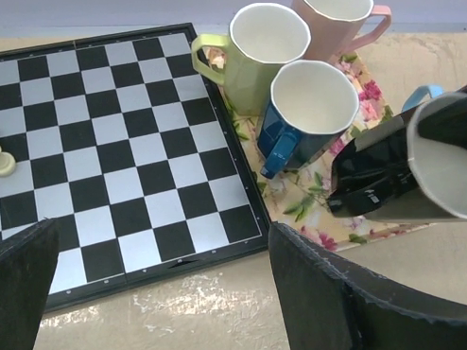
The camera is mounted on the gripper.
Question: If only the left half of the picture were kept, would the part of the chessboard at (122,140) be cropped out?
Answer: No

Question: Answer true or false: the chessboard at (122,140) would be the shorter one if set beside the dark blue cup at (311,110).
Answer: False

Question: Is a small rightward camera yaw a good way to centre the dark blue cup at (311,110)?
Answer: Yes

Question: Which of the dark blue cup at (311,110) or the chessboard at (122,140) would be the wrong answer to 'which is smaller in real life?'
Answer: The chessboard

Question: Suppose a half-photo thumbnail must include the dark blue cup at (311,110). Which half, left or right, should it show?
Answer: Right

